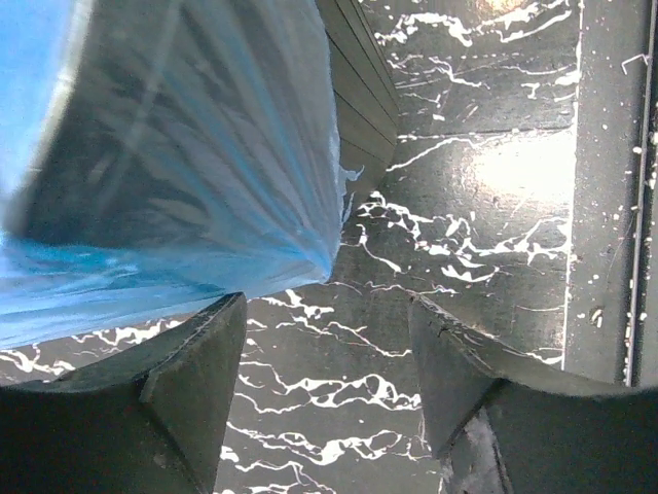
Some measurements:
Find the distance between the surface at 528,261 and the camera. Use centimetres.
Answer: Close to 28.4 centimetres.
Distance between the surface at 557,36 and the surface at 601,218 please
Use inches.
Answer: That's roughly 5.0 inches.
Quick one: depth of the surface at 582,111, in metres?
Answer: 0.266 metres.
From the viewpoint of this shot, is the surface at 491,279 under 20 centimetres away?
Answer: No.
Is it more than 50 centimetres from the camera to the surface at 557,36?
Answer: No.
